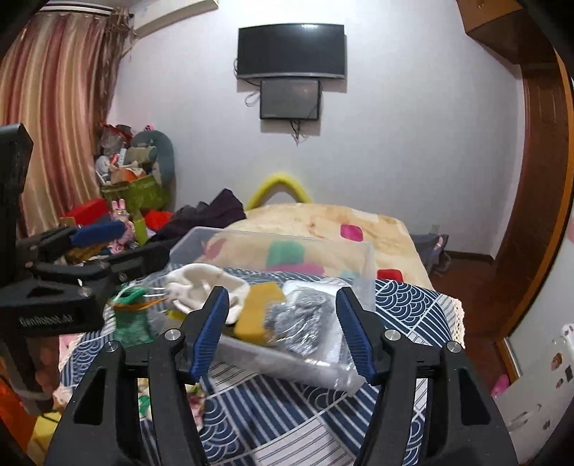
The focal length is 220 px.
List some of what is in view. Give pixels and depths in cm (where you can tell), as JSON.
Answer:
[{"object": "yellow sponge", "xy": [257, 308], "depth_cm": 20.2}, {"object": "clear plastic box", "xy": [366, 272]}, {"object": "white drawstring pouch", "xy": [201, 283], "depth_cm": 19.9}, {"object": "green mesh pouch", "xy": [131, 315]}]

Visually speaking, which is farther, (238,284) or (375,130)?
(375,130)

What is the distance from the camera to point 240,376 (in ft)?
0.65

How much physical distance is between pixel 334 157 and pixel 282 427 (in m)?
1.52

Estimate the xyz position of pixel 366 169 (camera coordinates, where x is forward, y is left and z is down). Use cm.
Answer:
(142.4, -60.2, -48.1)

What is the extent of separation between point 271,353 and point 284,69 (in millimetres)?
1537

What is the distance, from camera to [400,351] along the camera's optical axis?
0.06m

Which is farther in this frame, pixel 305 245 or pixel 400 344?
pixel 305 245

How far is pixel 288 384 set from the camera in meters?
0.19

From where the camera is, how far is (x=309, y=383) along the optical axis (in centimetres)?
18.0

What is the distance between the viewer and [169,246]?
2.439 ft

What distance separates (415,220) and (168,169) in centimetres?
198.3

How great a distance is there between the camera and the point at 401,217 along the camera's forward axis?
1536 mm

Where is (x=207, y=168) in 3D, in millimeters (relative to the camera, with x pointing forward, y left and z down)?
(1624, 579, -552)

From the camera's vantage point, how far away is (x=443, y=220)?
1460 mm

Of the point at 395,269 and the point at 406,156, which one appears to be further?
the point at 406,156

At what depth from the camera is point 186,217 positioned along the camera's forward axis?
3.164 ft

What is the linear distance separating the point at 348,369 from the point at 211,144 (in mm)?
1709
